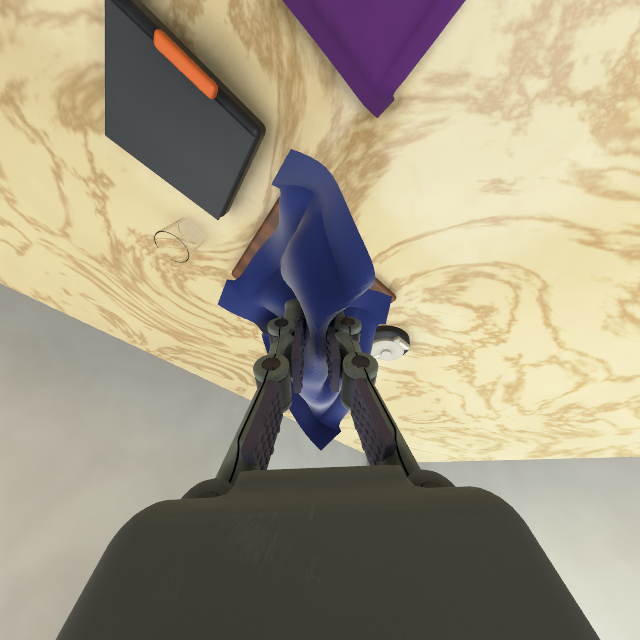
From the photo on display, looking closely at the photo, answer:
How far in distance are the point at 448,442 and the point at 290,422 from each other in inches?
40.56

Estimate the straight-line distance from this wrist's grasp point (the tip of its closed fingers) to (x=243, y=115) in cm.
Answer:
26.8

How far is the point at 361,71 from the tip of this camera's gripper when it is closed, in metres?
0.265

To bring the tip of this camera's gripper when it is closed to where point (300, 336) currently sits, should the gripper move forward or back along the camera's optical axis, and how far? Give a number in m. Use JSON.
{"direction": "back", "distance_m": 0.027}

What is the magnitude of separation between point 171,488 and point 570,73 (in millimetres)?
1632

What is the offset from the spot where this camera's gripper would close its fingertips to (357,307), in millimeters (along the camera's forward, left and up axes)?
(31, -32, 14)

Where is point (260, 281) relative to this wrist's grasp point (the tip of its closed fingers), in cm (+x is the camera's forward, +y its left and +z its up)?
(2.7, 4.0, 3.3)

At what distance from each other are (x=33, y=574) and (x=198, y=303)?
1.153 m

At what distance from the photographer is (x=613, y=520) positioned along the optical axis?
2.855 ft

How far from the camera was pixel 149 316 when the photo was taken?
0.643 meters

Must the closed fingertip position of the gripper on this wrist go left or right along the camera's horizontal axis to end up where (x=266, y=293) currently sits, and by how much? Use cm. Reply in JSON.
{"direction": "left", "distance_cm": 3.6}

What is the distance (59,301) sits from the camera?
68.0cm

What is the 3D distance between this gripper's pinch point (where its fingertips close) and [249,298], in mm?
63

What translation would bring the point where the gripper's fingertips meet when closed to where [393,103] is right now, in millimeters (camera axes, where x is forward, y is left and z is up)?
(100, -81, 234)

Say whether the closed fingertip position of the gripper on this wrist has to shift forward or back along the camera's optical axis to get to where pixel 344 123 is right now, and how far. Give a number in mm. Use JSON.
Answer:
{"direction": "forward", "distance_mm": 119}

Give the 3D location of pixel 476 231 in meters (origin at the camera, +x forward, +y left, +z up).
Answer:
(0.315, -0.218, 0.123)

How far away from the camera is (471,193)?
11.19 inches

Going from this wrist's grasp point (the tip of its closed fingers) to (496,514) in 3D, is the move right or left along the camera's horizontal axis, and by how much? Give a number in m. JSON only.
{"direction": "right", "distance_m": 0.035}

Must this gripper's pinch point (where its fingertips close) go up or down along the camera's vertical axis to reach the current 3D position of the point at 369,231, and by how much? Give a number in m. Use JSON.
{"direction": "up", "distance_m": 0.139}

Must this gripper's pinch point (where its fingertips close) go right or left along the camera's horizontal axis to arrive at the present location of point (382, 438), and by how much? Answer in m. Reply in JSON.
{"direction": "right", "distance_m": 0.022}
